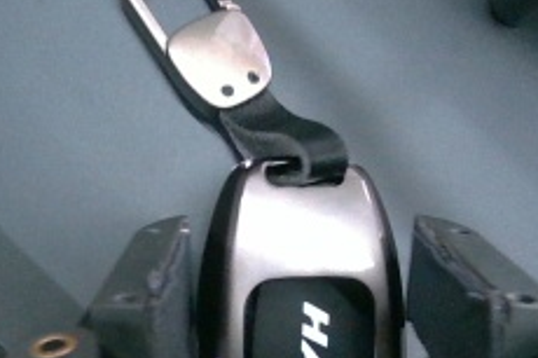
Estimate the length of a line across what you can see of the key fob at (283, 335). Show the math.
True size ≈ 3.4 cm
Edge pixels: (199, 335), (401, 335)
Size in the image = 401 - 199 = 202 px
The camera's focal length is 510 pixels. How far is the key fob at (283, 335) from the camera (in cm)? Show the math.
Distance = focal length × true size / size in the image = 510 × 3.4 / 202 = 8.6 cm
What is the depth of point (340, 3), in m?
0.13
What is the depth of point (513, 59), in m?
0.13
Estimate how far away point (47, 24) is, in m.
0.12
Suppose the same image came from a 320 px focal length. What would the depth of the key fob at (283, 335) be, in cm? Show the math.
Distance = focal length × true size / size in the image = 320 × 3.4 / 202 = 5.4 cm
